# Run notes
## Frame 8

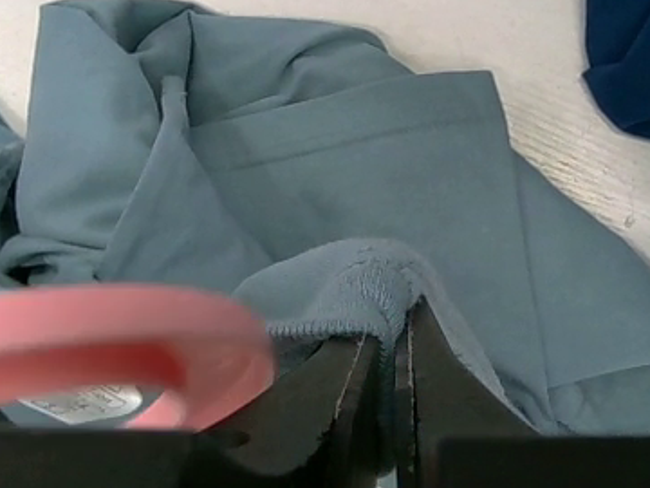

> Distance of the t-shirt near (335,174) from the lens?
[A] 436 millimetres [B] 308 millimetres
B
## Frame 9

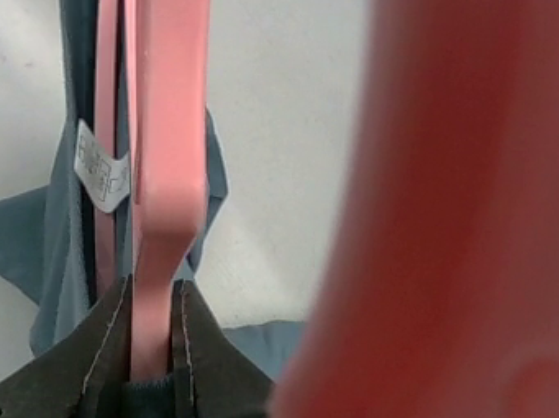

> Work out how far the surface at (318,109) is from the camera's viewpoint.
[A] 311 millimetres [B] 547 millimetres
B
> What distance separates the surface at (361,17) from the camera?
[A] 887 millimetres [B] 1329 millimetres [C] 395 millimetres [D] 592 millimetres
D
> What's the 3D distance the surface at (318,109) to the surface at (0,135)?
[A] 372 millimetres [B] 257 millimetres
B
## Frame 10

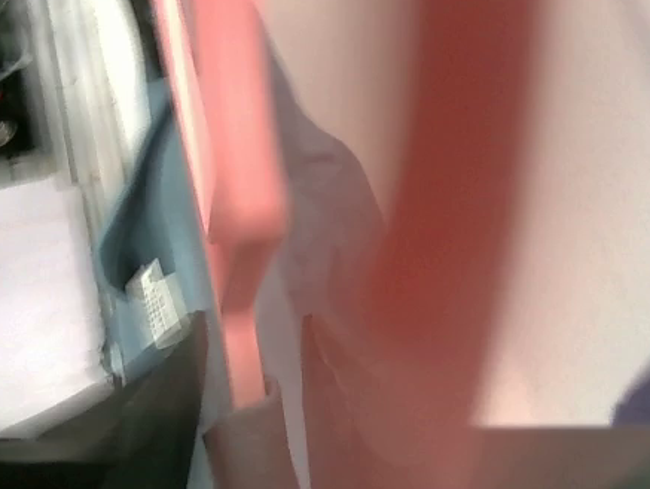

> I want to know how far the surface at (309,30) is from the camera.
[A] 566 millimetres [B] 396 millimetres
A
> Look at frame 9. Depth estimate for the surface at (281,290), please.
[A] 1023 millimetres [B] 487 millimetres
B
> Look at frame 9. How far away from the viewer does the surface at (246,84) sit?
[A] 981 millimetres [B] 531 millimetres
B
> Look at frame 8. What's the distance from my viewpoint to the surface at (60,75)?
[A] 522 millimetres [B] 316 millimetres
B
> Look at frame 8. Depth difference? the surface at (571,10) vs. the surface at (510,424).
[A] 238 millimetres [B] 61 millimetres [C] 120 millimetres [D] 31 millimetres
A
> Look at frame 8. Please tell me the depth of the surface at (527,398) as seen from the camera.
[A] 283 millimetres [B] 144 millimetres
A
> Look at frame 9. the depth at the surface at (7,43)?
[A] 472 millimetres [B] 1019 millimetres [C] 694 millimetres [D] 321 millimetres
A
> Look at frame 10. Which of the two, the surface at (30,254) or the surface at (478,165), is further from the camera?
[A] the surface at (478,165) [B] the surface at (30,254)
A
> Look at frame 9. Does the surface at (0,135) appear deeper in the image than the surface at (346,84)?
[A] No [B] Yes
A
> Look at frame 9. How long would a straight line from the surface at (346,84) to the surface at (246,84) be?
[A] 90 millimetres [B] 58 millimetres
A
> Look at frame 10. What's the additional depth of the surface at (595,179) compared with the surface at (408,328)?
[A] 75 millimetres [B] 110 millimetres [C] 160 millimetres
A
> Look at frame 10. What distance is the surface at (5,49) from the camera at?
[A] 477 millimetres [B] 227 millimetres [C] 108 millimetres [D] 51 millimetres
A
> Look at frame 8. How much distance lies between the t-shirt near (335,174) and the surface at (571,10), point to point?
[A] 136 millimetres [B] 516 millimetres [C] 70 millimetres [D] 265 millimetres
A
